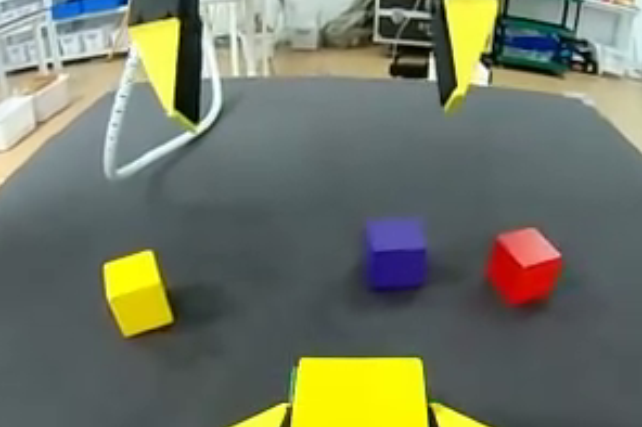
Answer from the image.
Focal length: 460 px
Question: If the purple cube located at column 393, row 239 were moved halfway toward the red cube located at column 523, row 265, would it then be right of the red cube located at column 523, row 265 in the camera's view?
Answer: no

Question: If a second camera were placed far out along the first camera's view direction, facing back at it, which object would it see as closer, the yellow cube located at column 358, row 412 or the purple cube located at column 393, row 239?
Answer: the purple cube

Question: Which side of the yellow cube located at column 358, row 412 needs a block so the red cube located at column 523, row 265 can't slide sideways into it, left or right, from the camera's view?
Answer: right

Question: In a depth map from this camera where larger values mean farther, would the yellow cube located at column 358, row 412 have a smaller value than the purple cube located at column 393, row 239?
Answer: yes

